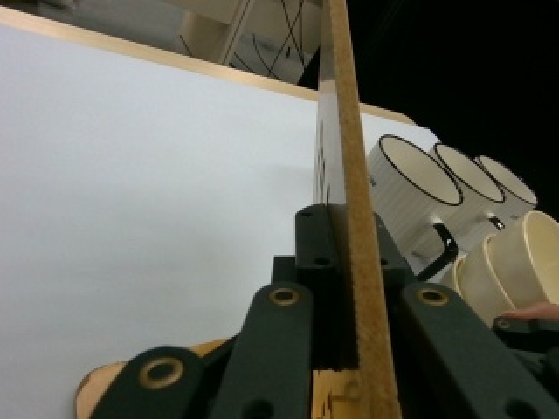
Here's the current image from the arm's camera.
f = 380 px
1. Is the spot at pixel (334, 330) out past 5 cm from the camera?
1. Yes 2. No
1. Yes
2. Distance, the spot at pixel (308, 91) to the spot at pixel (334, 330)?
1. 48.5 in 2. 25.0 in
2. 25.0 in
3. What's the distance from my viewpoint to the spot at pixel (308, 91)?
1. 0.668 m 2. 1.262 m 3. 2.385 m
1. 0.668 m
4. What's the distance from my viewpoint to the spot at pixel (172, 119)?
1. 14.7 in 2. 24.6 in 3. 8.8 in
1. 14.7 in
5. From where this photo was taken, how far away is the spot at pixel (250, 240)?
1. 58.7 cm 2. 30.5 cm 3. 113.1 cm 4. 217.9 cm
2. 30.5 cm
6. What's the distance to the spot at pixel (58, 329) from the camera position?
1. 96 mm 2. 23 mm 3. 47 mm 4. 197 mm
4. 197 mm
